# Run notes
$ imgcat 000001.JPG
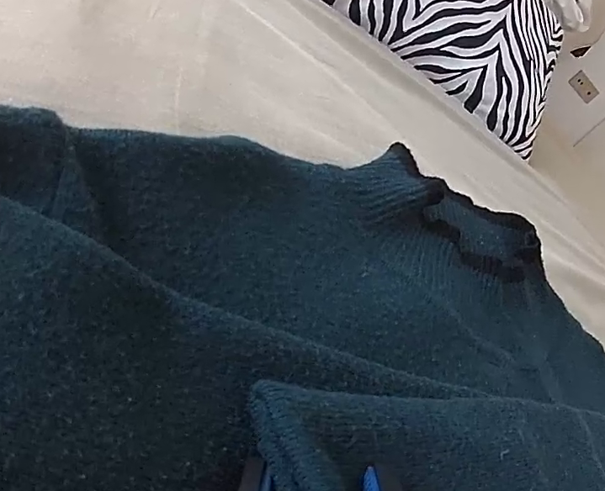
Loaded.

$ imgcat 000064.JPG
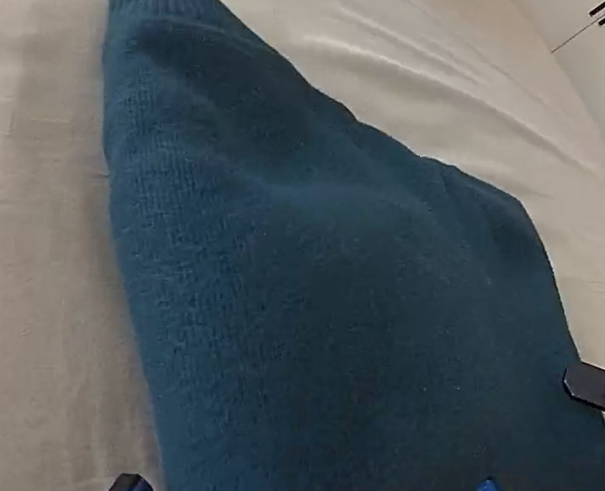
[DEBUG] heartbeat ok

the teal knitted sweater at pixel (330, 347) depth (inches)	5
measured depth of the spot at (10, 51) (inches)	6
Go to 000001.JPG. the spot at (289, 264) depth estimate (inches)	6
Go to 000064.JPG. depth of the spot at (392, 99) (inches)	13
